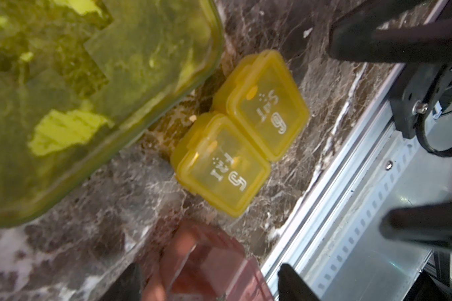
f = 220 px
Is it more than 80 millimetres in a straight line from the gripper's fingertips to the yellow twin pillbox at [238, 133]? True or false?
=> False.
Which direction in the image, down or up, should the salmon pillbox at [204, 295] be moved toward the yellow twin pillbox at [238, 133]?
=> Up.
